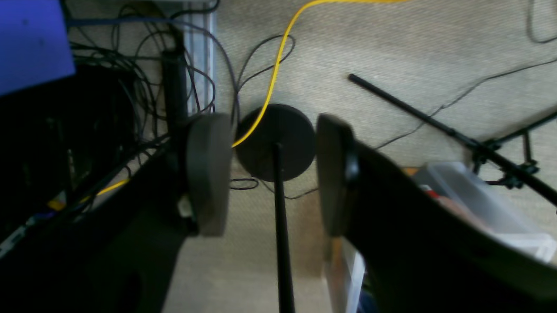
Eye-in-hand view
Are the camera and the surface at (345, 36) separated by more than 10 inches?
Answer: Yes.
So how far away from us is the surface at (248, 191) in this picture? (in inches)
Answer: Depth: 33.7 inches.
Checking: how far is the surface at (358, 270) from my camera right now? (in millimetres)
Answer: Roughly 655 millimetres.
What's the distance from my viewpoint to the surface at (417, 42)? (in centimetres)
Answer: That's 67.2 centimetres.
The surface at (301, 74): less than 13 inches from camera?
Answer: No.
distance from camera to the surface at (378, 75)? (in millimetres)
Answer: It's 705 millimetres away.
